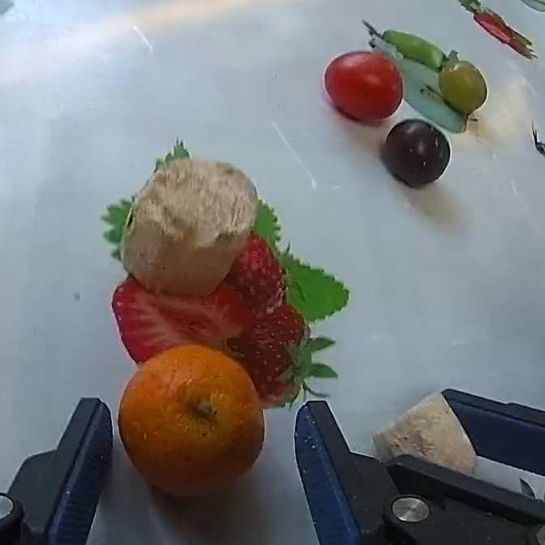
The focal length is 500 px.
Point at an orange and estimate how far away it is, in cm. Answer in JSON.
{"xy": [191, 418], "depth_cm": 10.3}
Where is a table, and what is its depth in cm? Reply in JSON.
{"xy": [64, 95], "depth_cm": 17.9}
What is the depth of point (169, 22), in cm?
21.5
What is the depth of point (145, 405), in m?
0.11
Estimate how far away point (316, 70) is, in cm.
21.9
